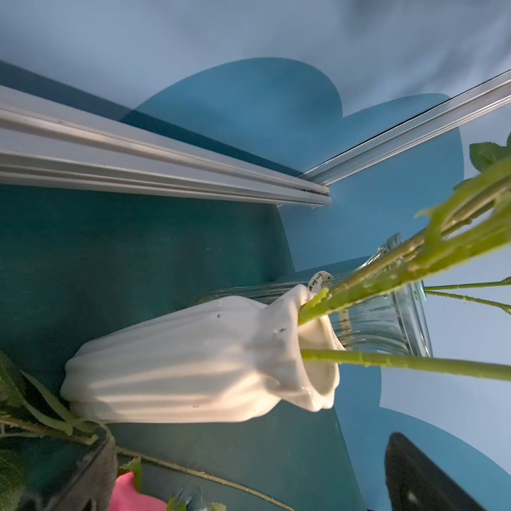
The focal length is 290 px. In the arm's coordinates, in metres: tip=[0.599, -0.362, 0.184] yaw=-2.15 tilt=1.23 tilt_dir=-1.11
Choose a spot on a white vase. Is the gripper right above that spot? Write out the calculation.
White vase: pixel (206, 364)
Where the gripper would land: (48, 437)
Gap right in the picture ≈ 0.012 m
Gap up in the picture ≈ 0.028 m
Picture right, in the arm's axes = (cos(yaw), sin(yaw)) = (cos(-2.15), sin(-2.15)) = (-0.547, -0.837)
Picture up, in the arm's axes = (-sin(yaw), cos(yaw)) = (0.837, -0.547)
Move = gap right × picture right + gap up × picture up = 0.012 × (-0.547, -0.837) + 0.028 × (0.837, -0.547) = (0.017, -0.025) m
Goal = tip + move = (0.599, -0.362) + (0.017, -0.025) = (0.616, -0.387) m
Length of the move = √(0.017² + (-0.025)²) = 0.030 m
Lined up (within 0.02 m)? 0.030 ≥ 0.02, so no
